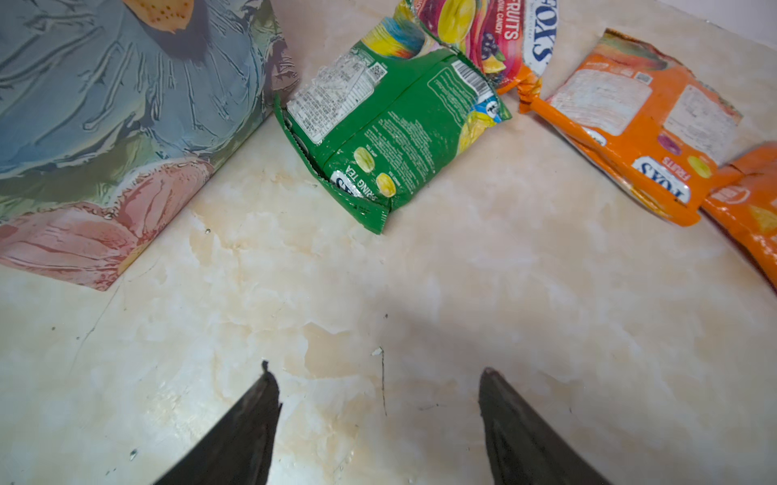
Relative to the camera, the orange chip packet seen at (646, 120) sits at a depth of 203 mm.
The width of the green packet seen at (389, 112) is 138 mm.
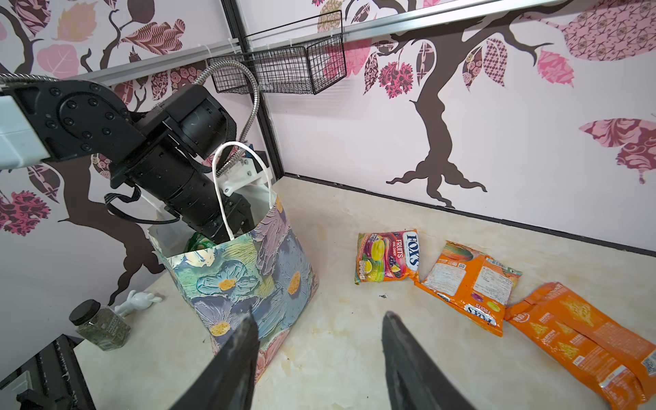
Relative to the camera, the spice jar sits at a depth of 447 mm.
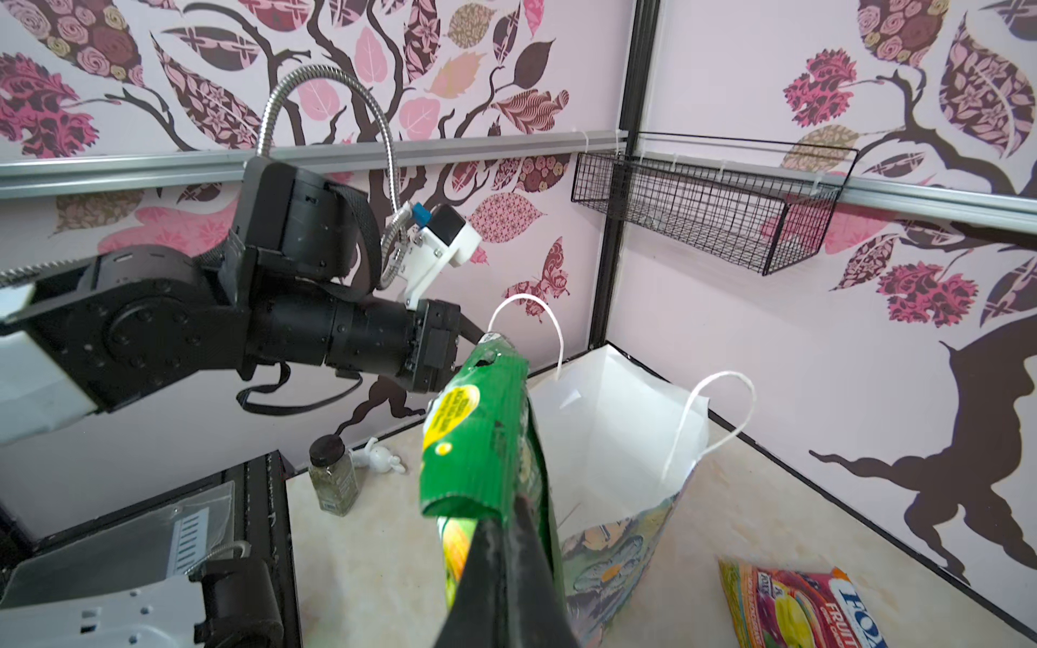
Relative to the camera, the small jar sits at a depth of 487 mm.
